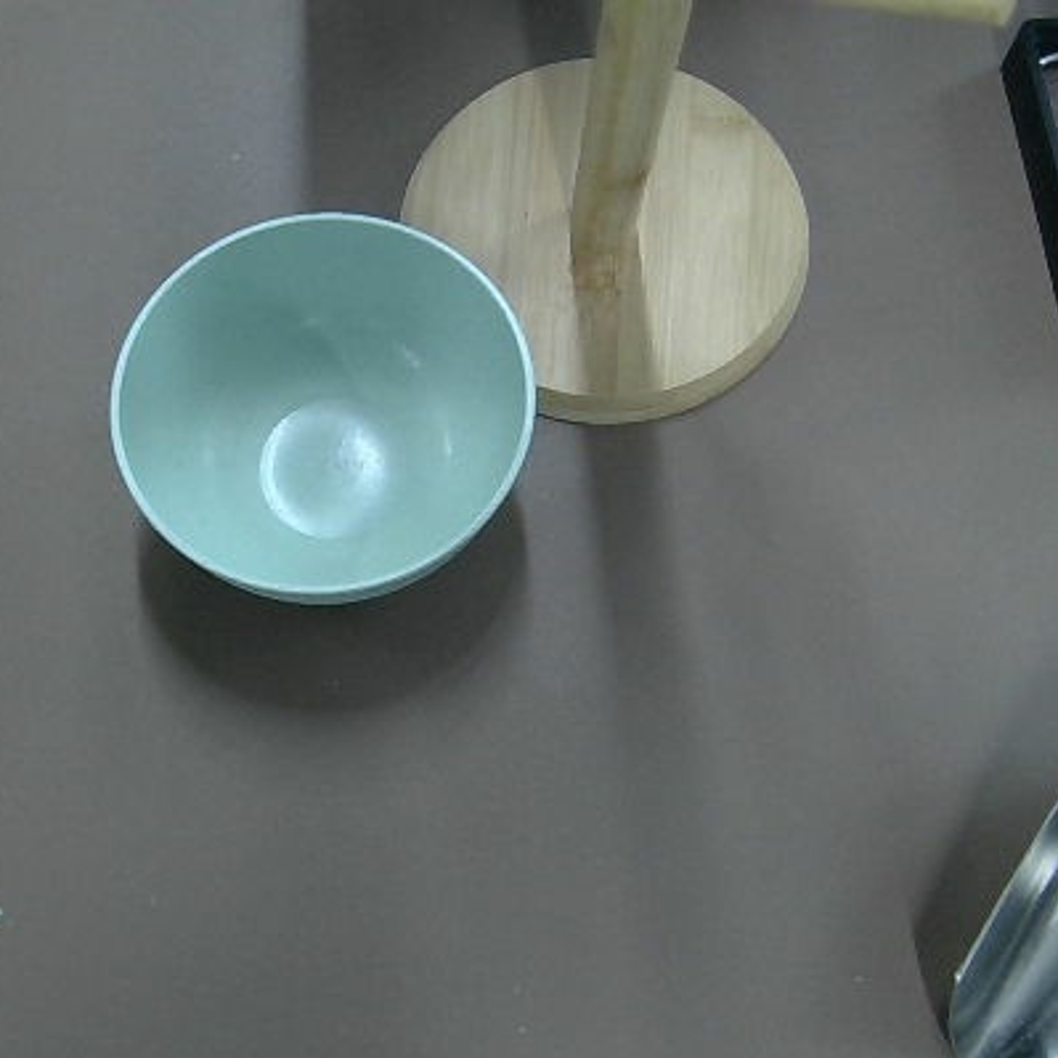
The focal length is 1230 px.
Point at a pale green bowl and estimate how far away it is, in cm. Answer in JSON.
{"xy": [324, 385], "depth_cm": 43.3}
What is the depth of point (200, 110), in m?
0.49
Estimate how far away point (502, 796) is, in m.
0.40
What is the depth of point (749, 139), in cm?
45.6
